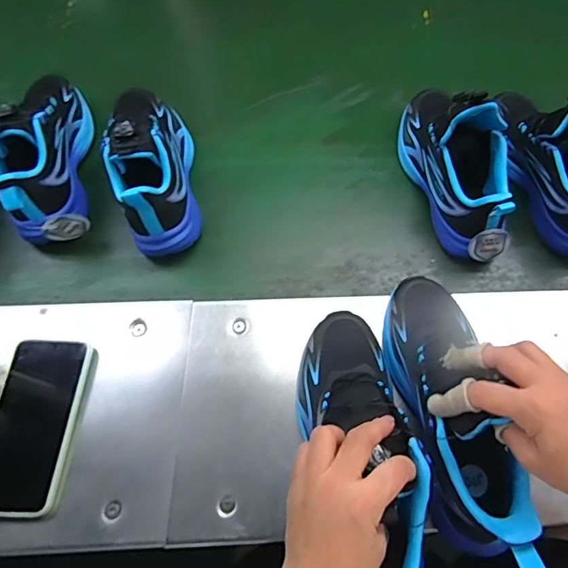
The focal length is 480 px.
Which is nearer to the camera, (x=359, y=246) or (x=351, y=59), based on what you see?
(x=359, y=246)

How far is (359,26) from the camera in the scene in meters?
0.775

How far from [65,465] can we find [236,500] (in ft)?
0.551

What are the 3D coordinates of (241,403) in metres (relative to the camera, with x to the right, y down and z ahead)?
(-0.039, 0.121, 0.518)

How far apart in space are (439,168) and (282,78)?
34.1 cm

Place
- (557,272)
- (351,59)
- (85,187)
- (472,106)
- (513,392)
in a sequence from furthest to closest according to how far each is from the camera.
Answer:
(351,59), (85,187), (557,272), (472,106), (513,392)

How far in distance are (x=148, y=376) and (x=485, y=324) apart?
373 mm

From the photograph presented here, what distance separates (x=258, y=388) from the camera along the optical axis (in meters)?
0.519

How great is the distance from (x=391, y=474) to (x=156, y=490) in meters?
0.252

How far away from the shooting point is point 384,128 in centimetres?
65.8

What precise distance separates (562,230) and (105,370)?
21.42 inches

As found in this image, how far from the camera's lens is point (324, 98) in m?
0.697

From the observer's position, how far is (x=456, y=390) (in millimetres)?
360

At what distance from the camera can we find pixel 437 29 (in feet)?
2.480

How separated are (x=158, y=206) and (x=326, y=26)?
48.2cm

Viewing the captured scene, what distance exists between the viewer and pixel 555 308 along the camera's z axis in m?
0.517

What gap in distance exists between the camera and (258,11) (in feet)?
2.780

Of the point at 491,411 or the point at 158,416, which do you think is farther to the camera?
the point at 158,416

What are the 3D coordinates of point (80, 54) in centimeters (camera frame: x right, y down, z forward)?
(-32.1, -37.2, 80.6)

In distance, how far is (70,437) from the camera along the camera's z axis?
515 mm

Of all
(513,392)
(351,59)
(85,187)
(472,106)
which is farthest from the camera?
(351,59)

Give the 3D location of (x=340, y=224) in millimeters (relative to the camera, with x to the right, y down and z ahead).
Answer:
(76, -78, 610)

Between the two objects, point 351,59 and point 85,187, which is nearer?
point 85,187
